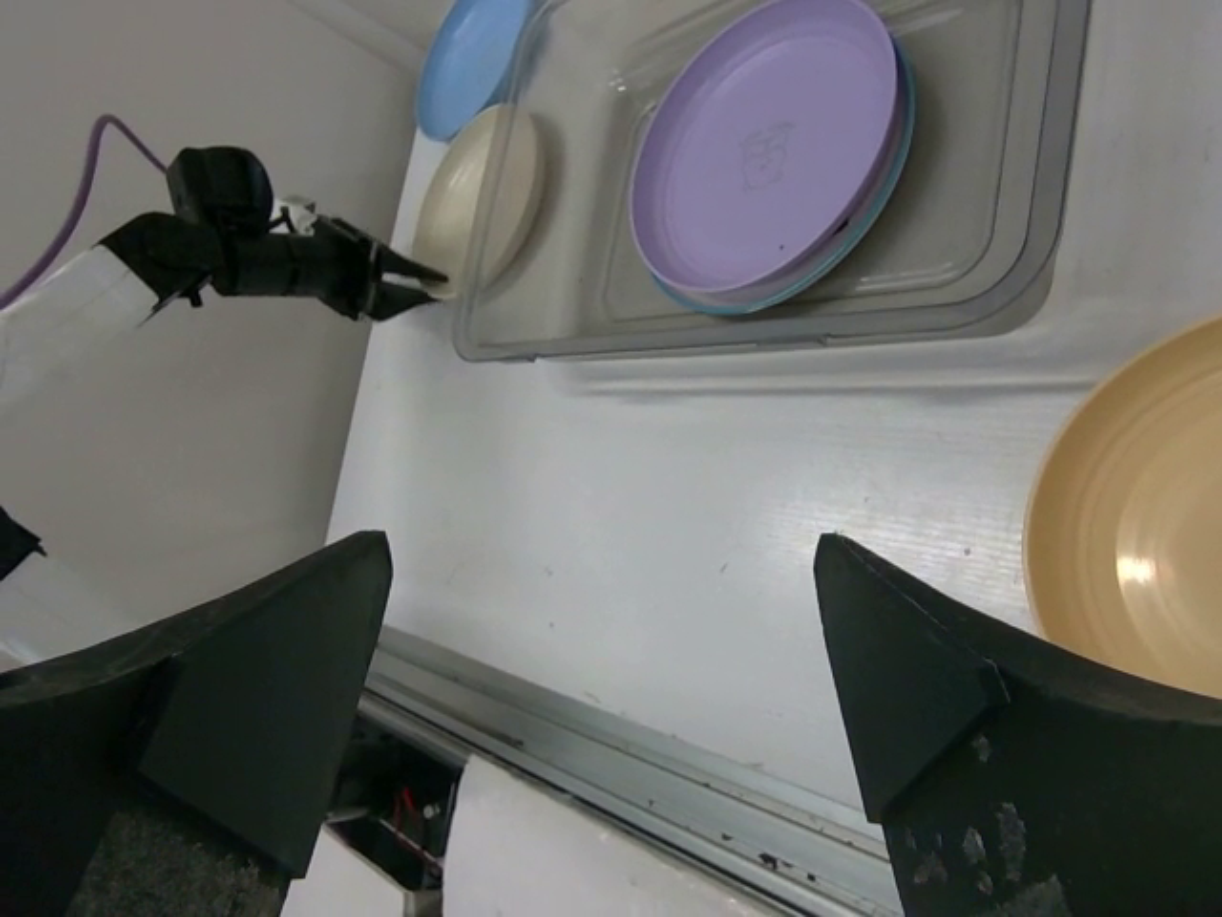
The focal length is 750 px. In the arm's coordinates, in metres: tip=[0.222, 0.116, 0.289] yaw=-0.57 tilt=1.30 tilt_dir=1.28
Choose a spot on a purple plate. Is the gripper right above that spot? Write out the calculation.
Purple plate: pixel (766, 138)
Going straight down, the gripper lands at: (1041, 632)
Gap right in the image ≈ -0.104 m
Gap up in the image ≈ 0.311 m
Image right, in the arm's axes = (cos(yaw), sin(yaw)) = (cos(-0.57), sin(-0.57)) = (0.842, -0.540)
Image up, in the arm's axes = (-sin(yaw), cos(yaw)) = (0.540, 0.842)
Move = gap right * image right + gap up * image up = -0.104 * (0.842, -0.540) + 0.311 * (0.540, 0.842) = (0.080, 0.318) m
Goal = tip + move = (0.222, 0.116) + (0.080, 0.318) = (0.302, 0.434) m
Distance to move = sqrt(0.080^2 + 0.318^2) = 0.328 m
Lined up (within 0.02 m)? 0.328 >= 0.02, so no
